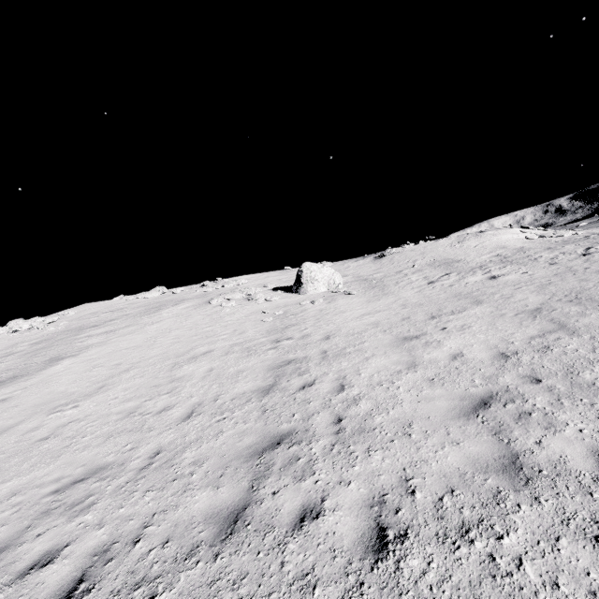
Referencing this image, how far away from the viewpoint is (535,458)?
4.28 m

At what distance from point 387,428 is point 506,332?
5.46 m

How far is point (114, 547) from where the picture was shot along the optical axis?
4473 mm

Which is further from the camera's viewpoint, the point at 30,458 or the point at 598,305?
the point at 598,305

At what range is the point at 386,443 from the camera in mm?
5367

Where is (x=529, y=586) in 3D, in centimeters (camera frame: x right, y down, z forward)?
(220, 275, 287)

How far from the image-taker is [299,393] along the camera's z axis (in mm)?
7996

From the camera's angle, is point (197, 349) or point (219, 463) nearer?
point (219, 463)

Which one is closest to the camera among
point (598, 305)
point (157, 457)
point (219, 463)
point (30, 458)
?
point (219, 463)

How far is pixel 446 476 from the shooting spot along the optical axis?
4.33m

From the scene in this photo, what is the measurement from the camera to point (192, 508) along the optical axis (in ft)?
16.0

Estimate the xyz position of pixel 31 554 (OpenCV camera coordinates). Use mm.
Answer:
(-4232, 4025, 4727)

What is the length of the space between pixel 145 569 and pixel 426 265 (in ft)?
81.3

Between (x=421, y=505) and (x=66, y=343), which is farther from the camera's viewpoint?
(x=66, y=343)

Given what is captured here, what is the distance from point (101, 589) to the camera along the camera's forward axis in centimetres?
389

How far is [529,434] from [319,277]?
16.4 metres

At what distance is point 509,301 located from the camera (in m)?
11.3

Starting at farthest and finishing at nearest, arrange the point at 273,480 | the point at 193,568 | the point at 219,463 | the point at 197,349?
the point at 197,349 → the point at 219,463 → the point at 273,480 → the point at 193,568

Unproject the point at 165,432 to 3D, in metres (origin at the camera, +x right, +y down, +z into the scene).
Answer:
(-3.35, 3.33, 7.48)

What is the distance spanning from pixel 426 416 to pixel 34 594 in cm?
655

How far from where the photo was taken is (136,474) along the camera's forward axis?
6.12 m

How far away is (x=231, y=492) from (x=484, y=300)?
457 inches

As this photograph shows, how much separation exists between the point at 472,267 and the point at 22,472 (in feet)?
76.1
